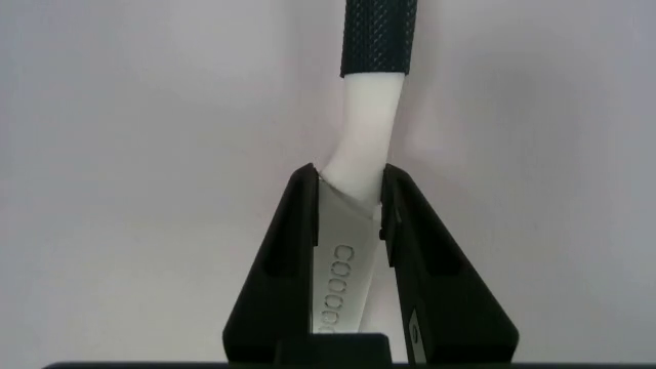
What's the depth of point 169,79 in this frame? Give it in mm. No need to be exact.
=> 123mm
At what distance from the camera does point 77,77 appear? Give it in mm. No need to be exact.
=> 125mm
For this image, determine the depth of point 428,136. Give it in mm. No need to be exact.
=> 132mm
Range to point 559,53? Give it in mm. No need to be exact.
=> 120mm
Point 410,117 is how far from the camera? Give it in mm. No need to be exact.
=> 131mm
